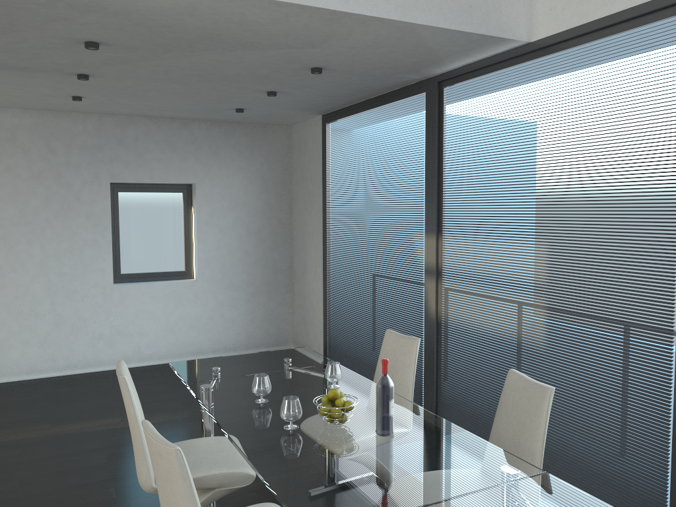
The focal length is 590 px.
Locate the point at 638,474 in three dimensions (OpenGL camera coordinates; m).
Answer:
(1.54, -1.13, -3.00)

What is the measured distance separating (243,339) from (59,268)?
7.09ft

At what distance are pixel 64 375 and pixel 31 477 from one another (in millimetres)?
2467

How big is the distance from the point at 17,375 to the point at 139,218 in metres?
2.01

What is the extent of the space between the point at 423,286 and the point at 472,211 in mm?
860

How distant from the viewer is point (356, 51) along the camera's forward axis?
3734 millimetres

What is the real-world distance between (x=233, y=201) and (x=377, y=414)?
4.68 m

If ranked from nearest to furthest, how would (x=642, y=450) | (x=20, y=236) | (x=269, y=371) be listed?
(x=642, y=450) < (x=269, y=371) < (x=20, y=236)

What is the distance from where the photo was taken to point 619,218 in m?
3.03

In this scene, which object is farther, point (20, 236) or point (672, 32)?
point (20, 236)

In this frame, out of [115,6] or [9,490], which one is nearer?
[115,6]

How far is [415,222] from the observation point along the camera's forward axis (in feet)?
15.4

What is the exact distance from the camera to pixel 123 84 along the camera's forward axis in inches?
183

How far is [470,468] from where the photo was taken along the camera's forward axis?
217 cm

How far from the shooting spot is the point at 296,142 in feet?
22.5

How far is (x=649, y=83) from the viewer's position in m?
2.89

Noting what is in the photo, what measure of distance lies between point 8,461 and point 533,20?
4.45 meters

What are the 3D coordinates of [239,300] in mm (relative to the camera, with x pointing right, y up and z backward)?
(-1152, -555, -6878)

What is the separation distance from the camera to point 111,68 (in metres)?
4.16

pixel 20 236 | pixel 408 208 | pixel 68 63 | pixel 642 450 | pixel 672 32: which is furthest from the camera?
pixel 20 236

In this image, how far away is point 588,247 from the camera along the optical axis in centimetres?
322

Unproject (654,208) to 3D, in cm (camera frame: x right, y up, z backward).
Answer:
(156, 22, -289)

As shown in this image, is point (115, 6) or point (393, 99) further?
point (393, 99)
